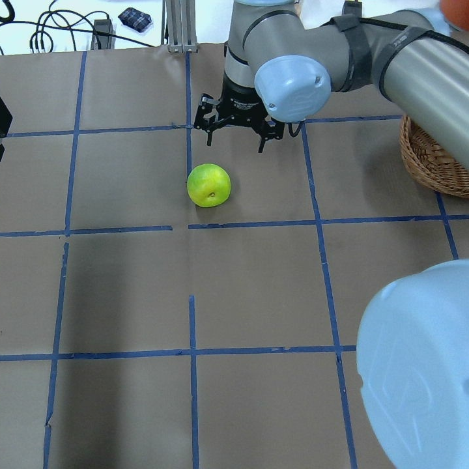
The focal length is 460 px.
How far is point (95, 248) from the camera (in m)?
0.88
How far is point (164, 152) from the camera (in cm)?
95.6
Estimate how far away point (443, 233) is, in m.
0.85
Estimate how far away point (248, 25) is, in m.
0.55
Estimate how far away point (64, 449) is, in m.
0.73
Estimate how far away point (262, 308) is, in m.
0.81
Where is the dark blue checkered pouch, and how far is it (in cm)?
(136, 21), 121.0 cm
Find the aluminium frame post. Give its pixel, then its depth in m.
(180, 14), 0.973 m
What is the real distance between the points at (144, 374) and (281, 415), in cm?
23.3
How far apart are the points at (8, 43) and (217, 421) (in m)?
1.08
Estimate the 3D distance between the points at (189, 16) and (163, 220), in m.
0.45
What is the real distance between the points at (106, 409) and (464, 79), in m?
0.67
